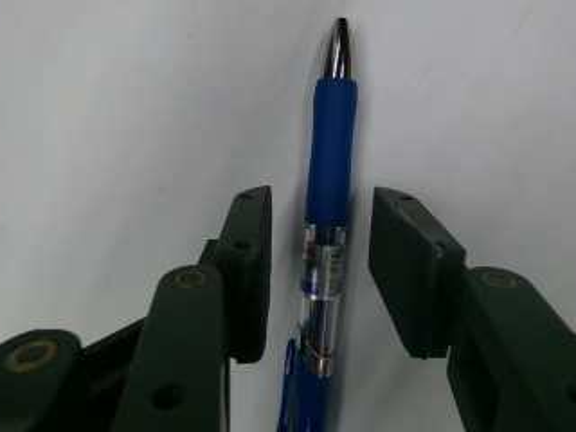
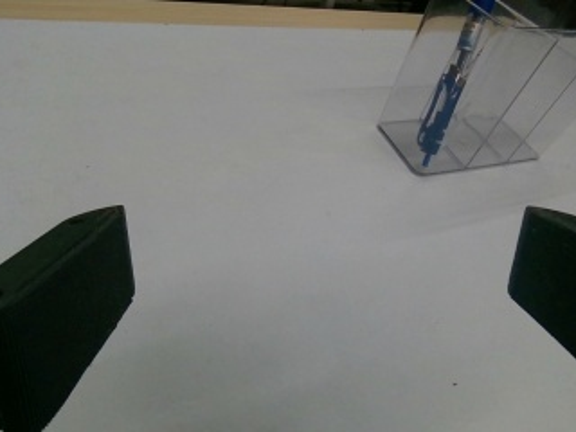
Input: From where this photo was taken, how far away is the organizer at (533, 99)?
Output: 23.6 cm
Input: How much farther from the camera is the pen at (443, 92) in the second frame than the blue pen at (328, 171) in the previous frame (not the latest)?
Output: 12.2 cm
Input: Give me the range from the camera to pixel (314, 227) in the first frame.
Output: 10.9 cm
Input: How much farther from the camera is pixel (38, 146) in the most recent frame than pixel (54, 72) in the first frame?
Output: 9.2 cm
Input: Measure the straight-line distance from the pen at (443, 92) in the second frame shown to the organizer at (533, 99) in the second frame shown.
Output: 6.0 cm
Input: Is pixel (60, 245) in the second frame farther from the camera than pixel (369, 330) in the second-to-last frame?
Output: No
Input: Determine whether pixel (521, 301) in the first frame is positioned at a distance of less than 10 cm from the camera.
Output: Yes
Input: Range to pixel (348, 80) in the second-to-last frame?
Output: 10.4 cm
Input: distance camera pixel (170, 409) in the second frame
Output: 14.3 cm
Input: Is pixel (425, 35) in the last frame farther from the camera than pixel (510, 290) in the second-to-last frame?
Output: Yes
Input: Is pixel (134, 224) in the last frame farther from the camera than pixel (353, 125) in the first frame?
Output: Yes
